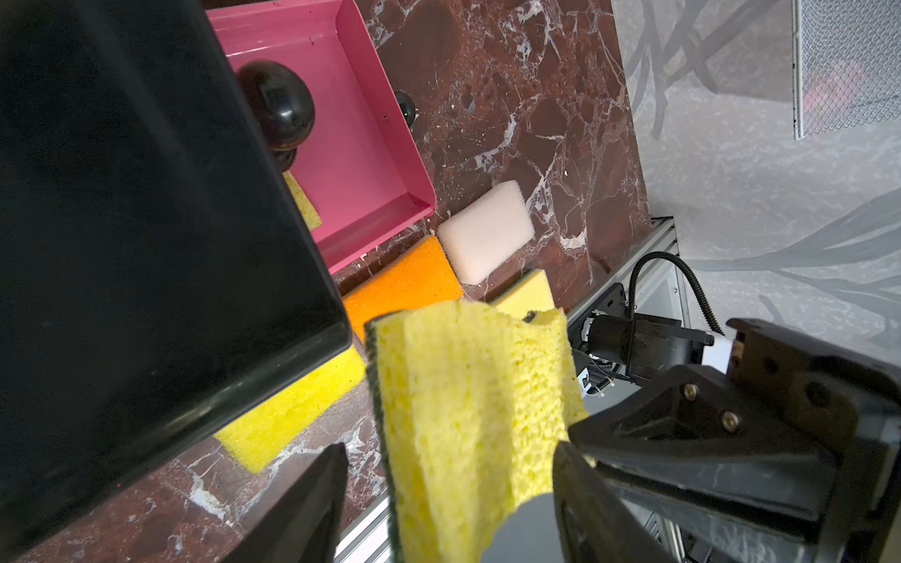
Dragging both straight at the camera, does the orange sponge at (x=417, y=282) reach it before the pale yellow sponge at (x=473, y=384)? no
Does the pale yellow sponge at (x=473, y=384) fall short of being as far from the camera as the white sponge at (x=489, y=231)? yes
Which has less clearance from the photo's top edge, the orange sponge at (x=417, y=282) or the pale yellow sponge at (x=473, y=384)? the orange sponge
